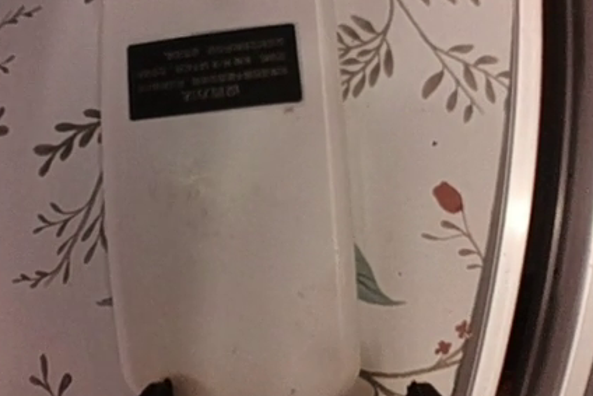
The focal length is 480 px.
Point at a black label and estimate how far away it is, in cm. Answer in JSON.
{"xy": [231, 69], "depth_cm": 9.6}
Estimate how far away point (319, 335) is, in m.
0.10
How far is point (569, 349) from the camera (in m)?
0.11
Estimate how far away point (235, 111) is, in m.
0.10
